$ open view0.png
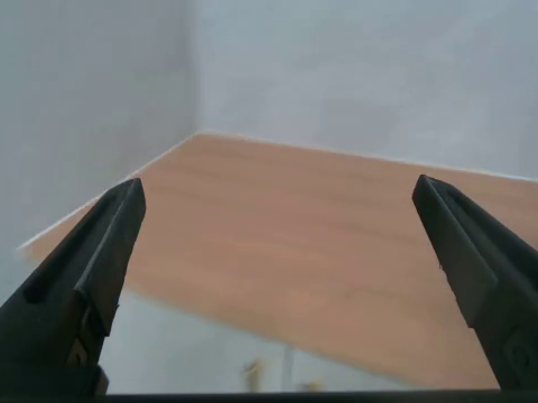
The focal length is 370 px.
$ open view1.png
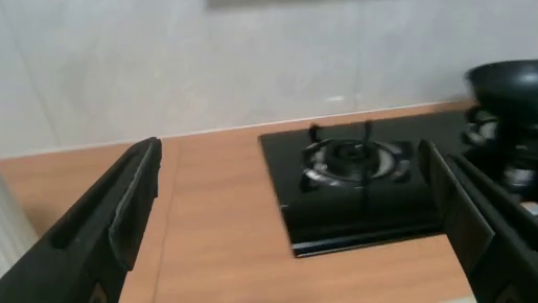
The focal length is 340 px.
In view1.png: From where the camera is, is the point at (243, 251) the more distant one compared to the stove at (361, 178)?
no
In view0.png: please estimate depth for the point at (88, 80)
63.8 cm
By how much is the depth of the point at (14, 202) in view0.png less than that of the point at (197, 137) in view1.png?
28.8 cm
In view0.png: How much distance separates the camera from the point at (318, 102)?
88.2 cm
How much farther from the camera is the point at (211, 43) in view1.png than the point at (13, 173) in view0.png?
29.3 cm
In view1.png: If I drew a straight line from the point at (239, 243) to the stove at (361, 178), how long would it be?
25.8 cm
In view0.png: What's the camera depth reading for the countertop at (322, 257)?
58.0 cm
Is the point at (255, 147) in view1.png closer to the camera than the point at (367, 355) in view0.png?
no
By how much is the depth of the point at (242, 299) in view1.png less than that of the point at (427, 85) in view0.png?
37.7 cm
